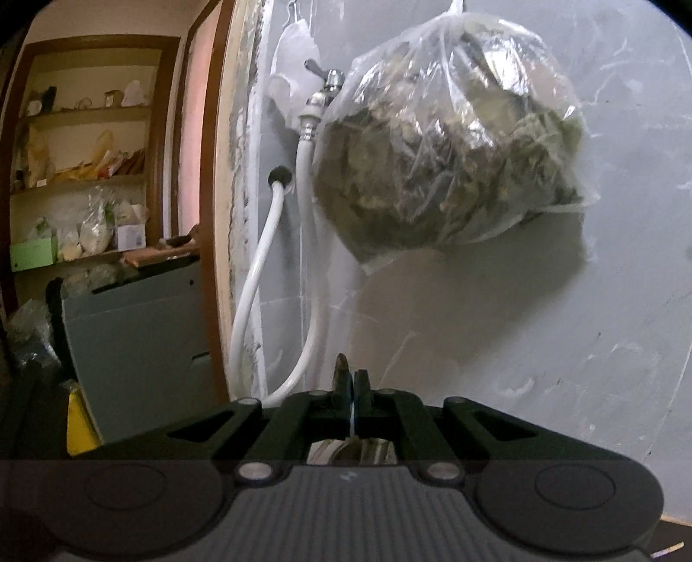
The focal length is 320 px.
How much more depth does point 166,210 have than point 416,383? Answer: 93.2 cm
At what distance from the camera does point 183,202 appear? Answer: 128.3 cm
Camera-to-point 413,306 range? Answer: 43.2 cm
What's the distance to point 111,159 from the camera position? Answer: 119.6 cm
what is distance of point 232,156 to the camera Answer: 48.4 cm
